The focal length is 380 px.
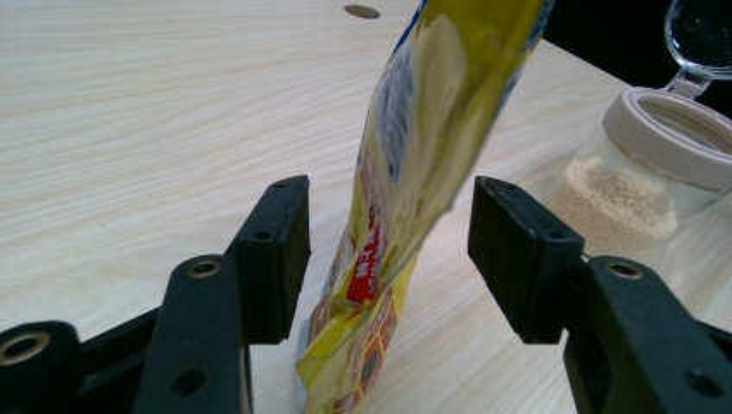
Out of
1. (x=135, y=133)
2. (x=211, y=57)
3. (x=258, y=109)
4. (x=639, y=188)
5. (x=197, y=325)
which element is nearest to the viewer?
(x=197, y=325)

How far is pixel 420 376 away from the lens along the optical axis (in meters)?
0.181

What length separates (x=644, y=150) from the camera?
0.207 m

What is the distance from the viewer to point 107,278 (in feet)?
0.604

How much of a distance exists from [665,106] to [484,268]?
0.766 feet

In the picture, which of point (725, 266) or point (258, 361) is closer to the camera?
point (258, 361)

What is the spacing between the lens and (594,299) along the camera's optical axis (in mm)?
68

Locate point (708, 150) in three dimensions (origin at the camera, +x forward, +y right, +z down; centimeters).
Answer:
(19.5, 17.9, -3.0)

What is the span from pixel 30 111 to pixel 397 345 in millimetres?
287

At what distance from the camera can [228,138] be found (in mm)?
274

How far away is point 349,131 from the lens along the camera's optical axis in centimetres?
31.0

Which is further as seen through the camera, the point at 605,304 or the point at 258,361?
the point at 258,361

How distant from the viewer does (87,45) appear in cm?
32.2

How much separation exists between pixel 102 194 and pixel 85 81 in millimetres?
129

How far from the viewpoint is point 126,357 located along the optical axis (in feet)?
0.218

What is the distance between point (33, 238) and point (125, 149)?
79 millimetres

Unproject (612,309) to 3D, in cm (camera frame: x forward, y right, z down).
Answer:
(6.1, 4.0, 1.7)
